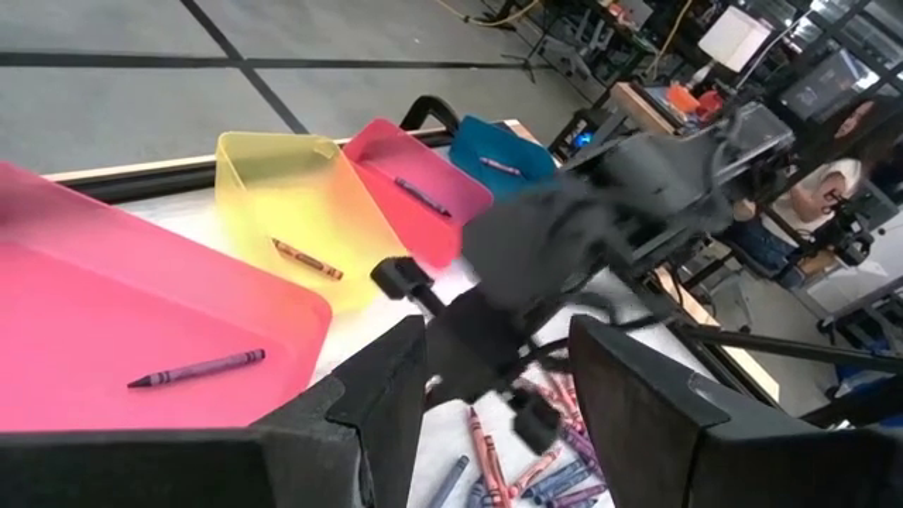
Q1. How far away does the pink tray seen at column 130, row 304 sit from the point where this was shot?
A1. 354 mm

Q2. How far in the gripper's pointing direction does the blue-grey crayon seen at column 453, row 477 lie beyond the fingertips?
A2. 218 mm

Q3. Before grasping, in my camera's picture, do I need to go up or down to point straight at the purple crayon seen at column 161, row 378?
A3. down

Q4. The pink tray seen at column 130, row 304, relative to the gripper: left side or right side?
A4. left

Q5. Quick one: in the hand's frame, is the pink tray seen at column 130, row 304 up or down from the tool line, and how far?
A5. 99 mm down

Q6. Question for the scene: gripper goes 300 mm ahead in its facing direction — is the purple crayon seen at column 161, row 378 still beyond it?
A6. no

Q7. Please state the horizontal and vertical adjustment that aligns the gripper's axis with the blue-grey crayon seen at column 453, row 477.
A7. 13 mm to the left, 267 mm down

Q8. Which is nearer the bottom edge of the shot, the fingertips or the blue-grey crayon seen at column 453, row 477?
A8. the blue-grey crayon seen at column 453, row 477

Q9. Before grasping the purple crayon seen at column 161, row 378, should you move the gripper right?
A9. no

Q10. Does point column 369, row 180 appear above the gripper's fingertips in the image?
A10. yes

